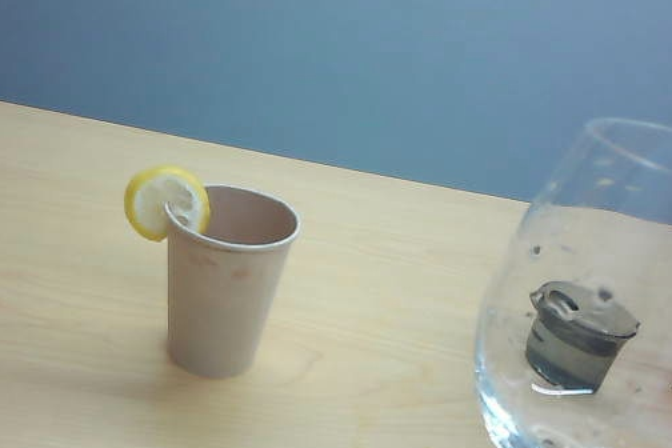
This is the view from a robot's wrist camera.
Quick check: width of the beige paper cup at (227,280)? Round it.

6 cm

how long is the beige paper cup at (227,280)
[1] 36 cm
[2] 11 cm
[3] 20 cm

2

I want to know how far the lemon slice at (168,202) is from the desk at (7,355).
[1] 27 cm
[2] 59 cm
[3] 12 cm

3

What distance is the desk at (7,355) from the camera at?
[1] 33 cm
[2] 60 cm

1

